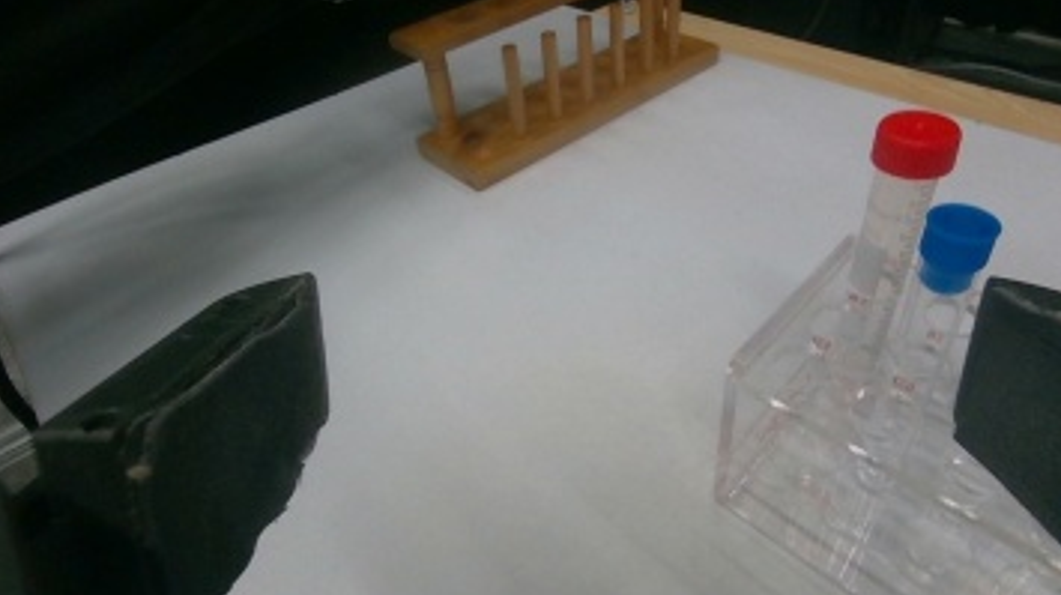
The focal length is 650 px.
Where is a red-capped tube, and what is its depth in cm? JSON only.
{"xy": [913, 153], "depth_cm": 17.0}
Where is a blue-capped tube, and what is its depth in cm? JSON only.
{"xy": [960, 246], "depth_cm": 15.5}
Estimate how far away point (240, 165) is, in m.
0.451
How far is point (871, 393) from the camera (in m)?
0.179
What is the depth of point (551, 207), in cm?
38.0
